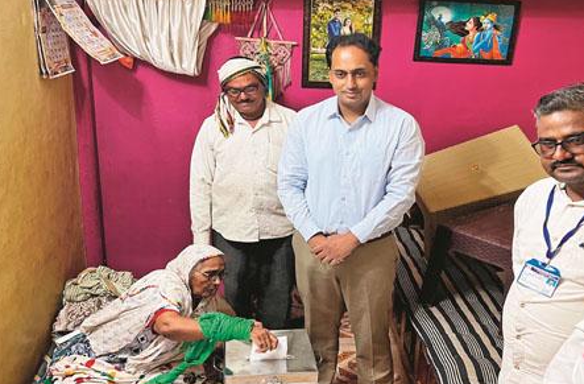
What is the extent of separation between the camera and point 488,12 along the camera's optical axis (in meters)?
3.01

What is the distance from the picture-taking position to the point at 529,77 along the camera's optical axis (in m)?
3.14

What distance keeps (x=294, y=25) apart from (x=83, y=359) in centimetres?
182

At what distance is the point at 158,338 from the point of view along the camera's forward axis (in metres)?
2.44

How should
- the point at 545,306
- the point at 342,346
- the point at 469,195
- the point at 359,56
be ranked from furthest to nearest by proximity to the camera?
the point at 342,346, the point at 469,195, the point at 359,56, the point at 545,306

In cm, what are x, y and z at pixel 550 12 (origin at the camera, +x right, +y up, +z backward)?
(132, 92, -302)

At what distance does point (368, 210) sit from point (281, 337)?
0.58 metres

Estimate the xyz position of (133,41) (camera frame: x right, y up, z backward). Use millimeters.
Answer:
(-767, 731, -3004)

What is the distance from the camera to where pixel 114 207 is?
11.2ft

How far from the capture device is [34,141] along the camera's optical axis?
270 cm

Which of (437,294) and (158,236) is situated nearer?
(437,294)

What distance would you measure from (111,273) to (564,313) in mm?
2326

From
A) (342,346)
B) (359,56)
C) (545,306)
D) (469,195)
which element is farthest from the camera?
(342,346)

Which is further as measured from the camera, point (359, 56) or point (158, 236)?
point (158, 236)

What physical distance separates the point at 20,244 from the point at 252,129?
1072 millimetres

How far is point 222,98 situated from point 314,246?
866 millimetres

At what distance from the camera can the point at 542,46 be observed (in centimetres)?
308

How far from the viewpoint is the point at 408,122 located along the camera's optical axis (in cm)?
226

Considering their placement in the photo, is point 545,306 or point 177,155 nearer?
point 545,306

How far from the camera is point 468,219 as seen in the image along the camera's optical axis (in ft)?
8.39

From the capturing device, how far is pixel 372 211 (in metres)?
2.26

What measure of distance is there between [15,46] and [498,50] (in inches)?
88.8

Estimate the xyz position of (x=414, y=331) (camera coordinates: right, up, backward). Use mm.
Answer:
(569, -648, -2762)
